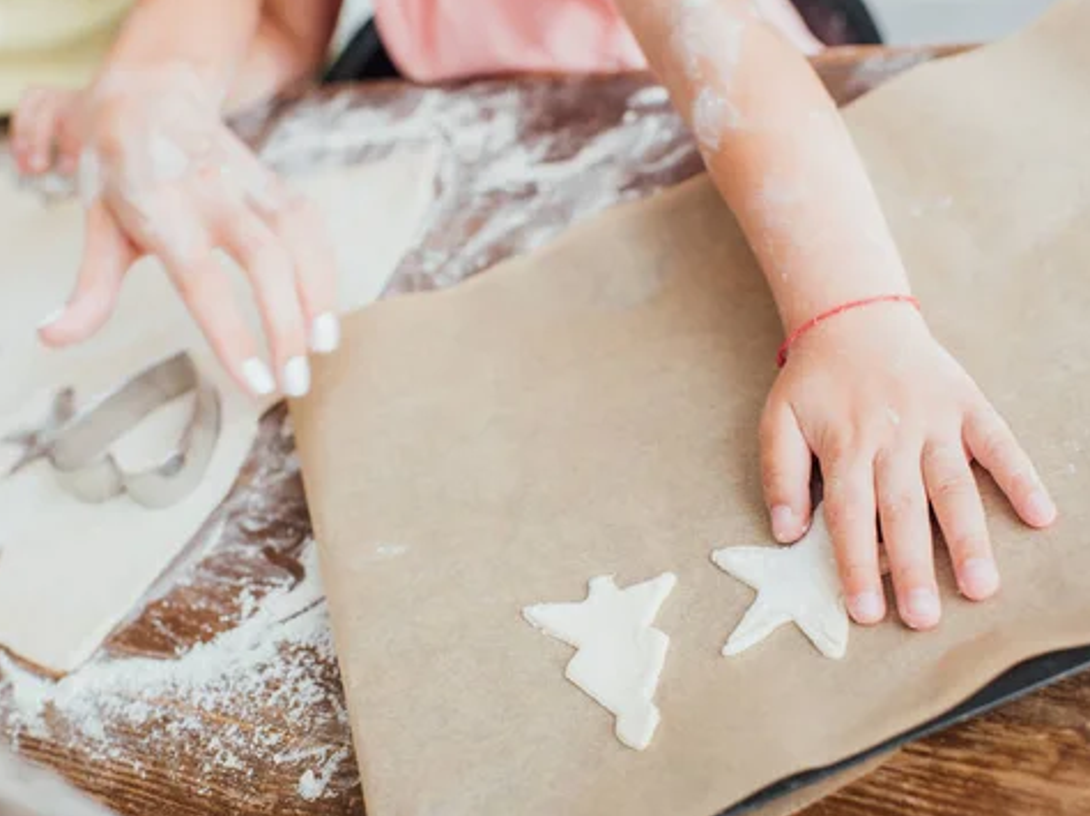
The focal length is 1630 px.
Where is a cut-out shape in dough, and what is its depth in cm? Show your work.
Location: (615, 649)
Edges: (589, 580), (647, 743)
Span in pixels = √((647 − 589)² + (743 − 580)²) = 173 px
True span ≈ 5.7 cm
Distance from the camera = focal length × true span ÷ span in pixels = 1630 × 5.7 ÷ 173 = 53.7 cm
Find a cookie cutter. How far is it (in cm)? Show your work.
Location: (120, 419)
Edges: (60, 481), (217, 394)
Span in pixels = √((217 − 60)² + (481 − 394)²) = 179 px
True span ≈ 7.4 cm
Distance from the camera = focal length × true span ÷ span in pixels = 1630 × 7.4 ÷ 179 = 67.4 cm
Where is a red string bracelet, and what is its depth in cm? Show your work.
Location: (831, 316)
Edges: (780, 345), (911, 297)
Span in pixels = √((911 − 780)² + (345 − 297)²) = 140 px
True span ≈ 5.0 cm
Distance from the camera = focal length × true span ÷ span in pixels = 1630 × 5.0 ÷ 140 = 58.2 cm
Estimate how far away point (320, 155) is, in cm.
78.5
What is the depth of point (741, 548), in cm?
55.4
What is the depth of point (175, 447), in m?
0.673
